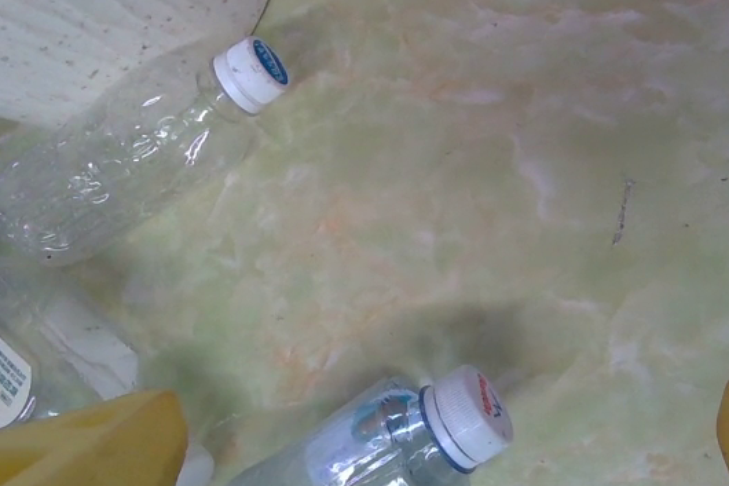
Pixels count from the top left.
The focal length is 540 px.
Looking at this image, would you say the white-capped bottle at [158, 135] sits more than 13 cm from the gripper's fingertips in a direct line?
Yep
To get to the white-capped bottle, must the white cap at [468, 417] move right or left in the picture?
Left
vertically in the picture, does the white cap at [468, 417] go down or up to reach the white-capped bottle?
Up
